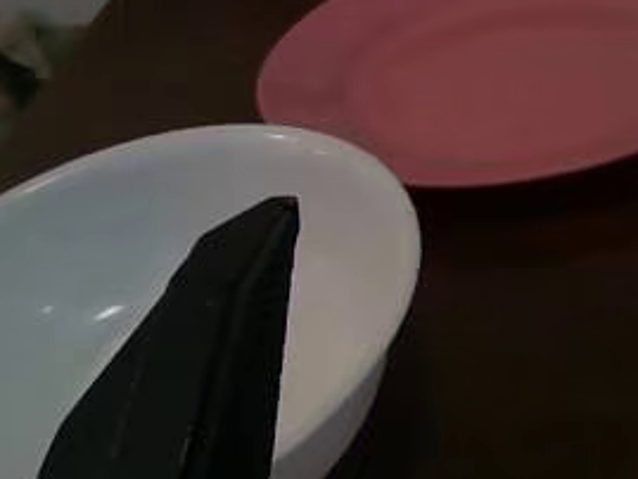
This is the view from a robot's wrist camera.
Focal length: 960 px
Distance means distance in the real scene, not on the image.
Question: Find the distance between the point at x=328, y=72 and the point at x=342, y=5.
Answer: 0.05 m

Question: What distance separates the point at x=416, y=461 from the point at x=575, y=124?
Answer: 0.14 m

Question: Determine whether the point at x=361, y=252 is located at a distance greater than 0.1 m from the camera.
Answer: yep

Question: the depth at the point at x=342, y=5?
Answer: 0.43 m

Question: closer one? the point at x=575, y=124 / the point at x=304, y=100
Answer: the point at x=575, y=124

Question: Is the point at x=416, y=461 farther from the camera than the point at x=328, y=72?
Answer: nope

Question: Distance, the point at x=304, y=100 to the point at x=361, y=252?
Answer: 0.14 m

Question: From where this photo was taken, how far away is the point at x=288, y=32?
Answer: 0.46 m

